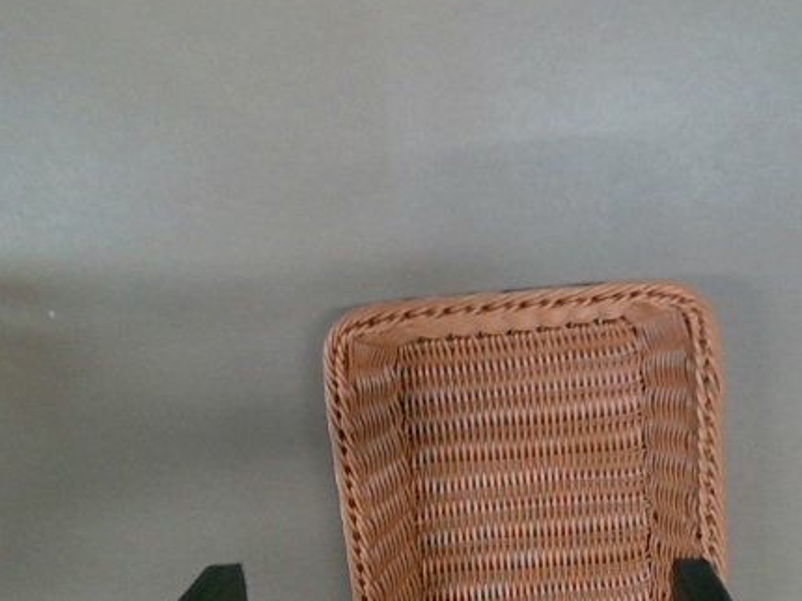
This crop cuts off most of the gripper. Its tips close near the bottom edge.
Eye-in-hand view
L/R of the basket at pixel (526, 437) w.r.t. gripper - Right.
fingertip plane to the basket - 34 centimetres.
